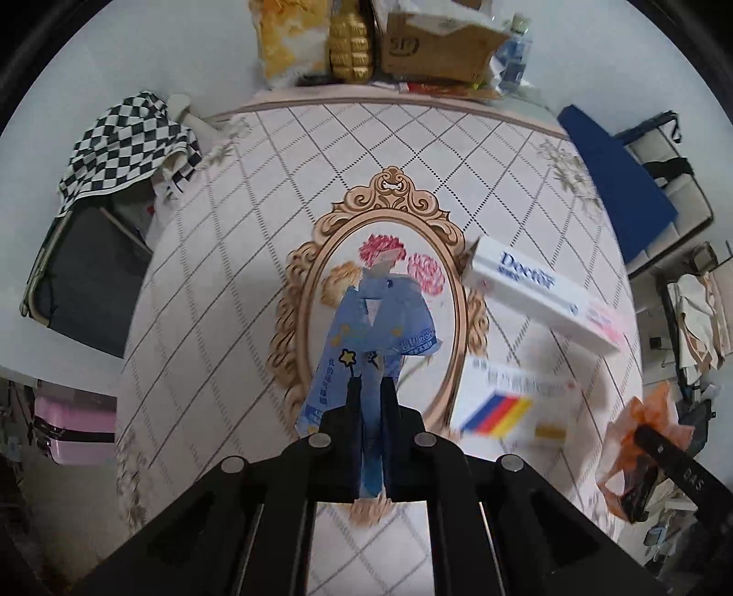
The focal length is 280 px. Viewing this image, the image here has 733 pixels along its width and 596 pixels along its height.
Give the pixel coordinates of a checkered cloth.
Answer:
[124,138]

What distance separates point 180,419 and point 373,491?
281mm

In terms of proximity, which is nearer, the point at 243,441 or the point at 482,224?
the point at 243,441

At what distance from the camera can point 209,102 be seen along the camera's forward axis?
0.62 meters

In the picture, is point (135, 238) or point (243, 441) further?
point (135, 238)

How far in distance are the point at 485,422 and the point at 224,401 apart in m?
0.27

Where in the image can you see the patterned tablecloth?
(238, 257)

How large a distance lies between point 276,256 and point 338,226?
8.4cm

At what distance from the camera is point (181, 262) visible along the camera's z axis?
12.72 inches

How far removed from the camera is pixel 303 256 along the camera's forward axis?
0.32m

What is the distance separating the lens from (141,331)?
0.29 metres

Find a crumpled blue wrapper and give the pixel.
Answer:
[376, 321]

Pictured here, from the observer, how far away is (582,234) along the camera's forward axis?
327 mm

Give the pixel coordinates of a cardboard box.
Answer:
[431, 46]

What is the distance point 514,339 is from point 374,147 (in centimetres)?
33.4

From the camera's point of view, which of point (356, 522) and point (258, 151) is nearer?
point (356, 522)

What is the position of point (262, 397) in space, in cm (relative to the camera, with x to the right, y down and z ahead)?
(-11.0, 8.9, 26.7)

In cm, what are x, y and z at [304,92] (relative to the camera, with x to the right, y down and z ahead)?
(-13.6, -46.0, 45.0)

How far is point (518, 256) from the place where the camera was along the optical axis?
0.28 m

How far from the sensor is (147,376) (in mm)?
272

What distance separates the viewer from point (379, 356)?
122 mm
